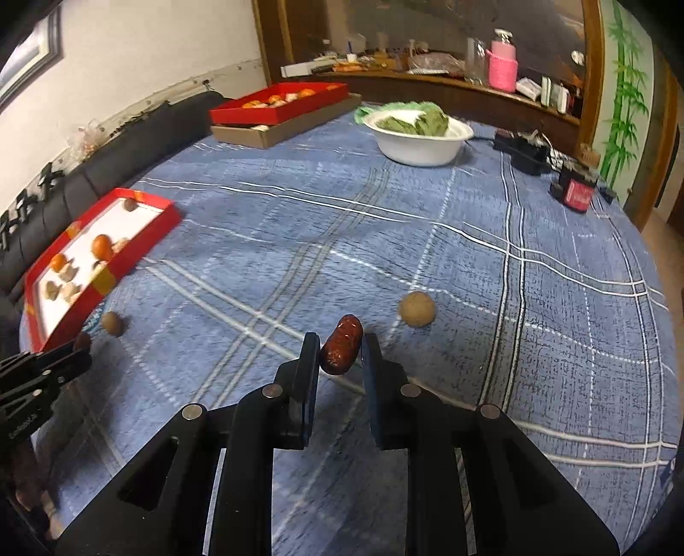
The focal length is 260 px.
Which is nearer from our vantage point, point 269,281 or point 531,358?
point 531,358

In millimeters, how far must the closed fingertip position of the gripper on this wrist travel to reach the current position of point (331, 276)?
75

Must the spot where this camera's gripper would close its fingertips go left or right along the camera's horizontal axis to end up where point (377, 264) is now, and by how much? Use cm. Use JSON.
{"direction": "right", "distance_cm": 2.8}

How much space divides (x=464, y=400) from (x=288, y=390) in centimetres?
10.4

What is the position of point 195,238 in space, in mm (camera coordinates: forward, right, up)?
(251, -154, 43)

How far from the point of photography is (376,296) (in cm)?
18.0

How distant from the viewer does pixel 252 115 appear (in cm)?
41.6

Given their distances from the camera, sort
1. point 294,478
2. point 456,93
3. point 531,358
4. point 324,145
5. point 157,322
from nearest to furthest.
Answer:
point 294,478
point 531,358
point 157,322
point 324,145
point 456,93

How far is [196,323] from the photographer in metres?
0.177

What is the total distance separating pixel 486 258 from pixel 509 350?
3.28 inches

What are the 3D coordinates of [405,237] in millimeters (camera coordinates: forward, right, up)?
(216, 57, 35)

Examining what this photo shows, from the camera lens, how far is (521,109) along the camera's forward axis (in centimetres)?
44.6

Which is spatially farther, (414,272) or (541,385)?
(414,272)

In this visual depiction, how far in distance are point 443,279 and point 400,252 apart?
4.1 centimetres

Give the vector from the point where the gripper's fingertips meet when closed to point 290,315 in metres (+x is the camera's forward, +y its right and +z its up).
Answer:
(0.047, -0.034, 0.012)

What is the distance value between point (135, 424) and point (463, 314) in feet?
0.792

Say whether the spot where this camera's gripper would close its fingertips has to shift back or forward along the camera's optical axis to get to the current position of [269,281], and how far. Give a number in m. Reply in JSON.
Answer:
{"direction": "forward", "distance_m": 0.069}

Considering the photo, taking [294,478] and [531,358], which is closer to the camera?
[294,478]

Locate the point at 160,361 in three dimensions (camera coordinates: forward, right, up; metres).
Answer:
(0.155, -0.132, -0.061)

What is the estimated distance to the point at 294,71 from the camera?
34.50 inches

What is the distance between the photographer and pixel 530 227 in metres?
0.214

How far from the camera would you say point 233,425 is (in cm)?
5.8

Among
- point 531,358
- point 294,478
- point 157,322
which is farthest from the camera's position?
point 157,322

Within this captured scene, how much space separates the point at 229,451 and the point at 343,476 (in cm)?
8.4

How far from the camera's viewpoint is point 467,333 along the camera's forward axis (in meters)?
0.152

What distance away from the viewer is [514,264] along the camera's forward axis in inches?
7.30

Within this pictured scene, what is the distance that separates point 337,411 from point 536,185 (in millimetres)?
371
